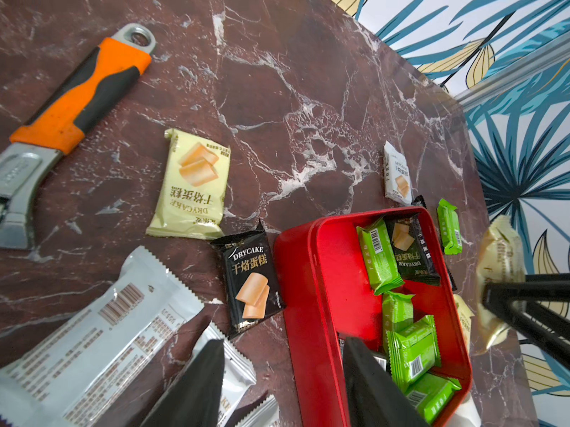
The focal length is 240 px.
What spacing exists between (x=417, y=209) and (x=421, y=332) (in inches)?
5.05

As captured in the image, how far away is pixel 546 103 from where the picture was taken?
1.772ft

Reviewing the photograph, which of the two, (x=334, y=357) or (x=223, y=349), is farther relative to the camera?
(x=334, y=357)

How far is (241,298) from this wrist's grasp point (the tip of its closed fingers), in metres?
0.089

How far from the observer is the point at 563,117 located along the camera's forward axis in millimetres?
517

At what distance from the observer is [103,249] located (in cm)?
15.2

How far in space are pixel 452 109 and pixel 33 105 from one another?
2.377ft

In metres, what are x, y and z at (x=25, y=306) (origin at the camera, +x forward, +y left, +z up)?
(0.128, 0.141, -0.047)

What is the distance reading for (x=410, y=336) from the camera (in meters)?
0.253

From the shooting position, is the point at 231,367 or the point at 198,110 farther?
the point at 198,110

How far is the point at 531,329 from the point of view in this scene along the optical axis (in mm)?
142

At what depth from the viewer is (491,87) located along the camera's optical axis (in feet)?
1.999

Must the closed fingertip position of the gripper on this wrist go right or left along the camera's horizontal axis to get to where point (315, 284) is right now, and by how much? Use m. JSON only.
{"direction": "right", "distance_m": 0.023}

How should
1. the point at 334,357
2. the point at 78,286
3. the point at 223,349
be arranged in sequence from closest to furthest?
the point at 223,349 → the point at 78,286 → the point at 334,357

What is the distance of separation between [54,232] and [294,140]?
21.1 cm

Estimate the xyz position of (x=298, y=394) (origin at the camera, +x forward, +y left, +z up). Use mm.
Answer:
(203, -11, -143)

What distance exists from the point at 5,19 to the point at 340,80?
32.5 centimetres

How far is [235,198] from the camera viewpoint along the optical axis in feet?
0.695

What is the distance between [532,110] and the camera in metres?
0.559

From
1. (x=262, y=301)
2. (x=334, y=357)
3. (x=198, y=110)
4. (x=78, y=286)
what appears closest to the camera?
(x=78, y=286)

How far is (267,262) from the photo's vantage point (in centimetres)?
19.5

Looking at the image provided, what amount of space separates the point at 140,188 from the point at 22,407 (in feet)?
0.395

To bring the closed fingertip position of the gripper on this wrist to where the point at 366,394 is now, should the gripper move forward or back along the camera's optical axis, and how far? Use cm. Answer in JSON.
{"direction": "back", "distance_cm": 2.4}

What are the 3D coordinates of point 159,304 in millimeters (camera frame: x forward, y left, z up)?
(149, 79, -53)

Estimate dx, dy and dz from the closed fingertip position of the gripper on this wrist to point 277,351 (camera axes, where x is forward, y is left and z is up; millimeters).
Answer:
(108, 5, -59)
